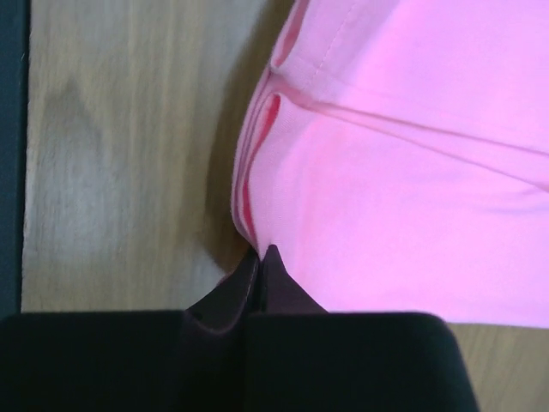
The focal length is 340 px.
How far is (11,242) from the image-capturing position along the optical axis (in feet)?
0.47

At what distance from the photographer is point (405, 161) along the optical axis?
0.18 metres

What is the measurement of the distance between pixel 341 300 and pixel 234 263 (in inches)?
2.64

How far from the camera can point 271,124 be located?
155 mm

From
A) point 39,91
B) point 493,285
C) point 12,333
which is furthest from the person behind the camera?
point 493,285

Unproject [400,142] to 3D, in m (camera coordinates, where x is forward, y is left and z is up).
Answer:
(0.177, -0.065, 0.035)

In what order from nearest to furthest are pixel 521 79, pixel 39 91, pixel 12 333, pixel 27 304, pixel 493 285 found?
pixel 12 333 → pixel 39 91 → pixel 27 304 → pixel 521 79 → pixel 493 285

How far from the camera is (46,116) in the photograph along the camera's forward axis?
132mm

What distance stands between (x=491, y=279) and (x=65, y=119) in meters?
0.26

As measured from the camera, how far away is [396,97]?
6.60 inches

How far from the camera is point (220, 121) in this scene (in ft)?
0.49

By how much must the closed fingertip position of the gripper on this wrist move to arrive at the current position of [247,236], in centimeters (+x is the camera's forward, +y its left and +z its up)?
(0.7, 0.8, 0.6)

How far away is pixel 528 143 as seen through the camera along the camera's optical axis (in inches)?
7.85

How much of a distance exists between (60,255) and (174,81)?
0.299 ft

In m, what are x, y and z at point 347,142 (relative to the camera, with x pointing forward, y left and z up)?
(0.170, -0.036, 0.033)

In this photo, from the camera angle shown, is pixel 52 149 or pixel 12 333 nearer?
pixel 12 333

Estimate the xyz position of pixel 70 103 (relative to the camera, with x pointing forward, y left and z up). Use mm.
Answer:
(133, 81, 42)

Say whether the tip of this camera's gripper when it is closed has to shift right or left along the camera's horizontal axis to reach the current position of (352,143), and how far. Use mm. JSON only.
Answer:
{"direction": "right", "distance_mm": 44}

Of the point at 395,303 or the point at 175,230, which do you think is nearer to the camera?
the point at 175,230

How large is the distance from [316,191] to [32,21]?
135 mm

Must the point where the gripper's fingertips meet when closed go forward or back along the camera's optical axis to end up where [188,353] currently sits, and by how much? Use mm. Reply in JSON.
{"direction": "back", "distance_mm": 109}

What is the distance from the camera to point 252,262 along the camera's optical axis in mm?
122

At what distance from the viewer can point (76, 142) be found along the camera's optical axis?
13.8 cm

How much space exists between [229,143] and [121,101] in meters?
0.05

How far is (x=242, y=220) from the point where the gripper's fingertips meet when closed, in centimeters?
1.8

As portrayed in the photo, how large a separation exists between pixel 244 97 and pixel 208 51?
2.4cm
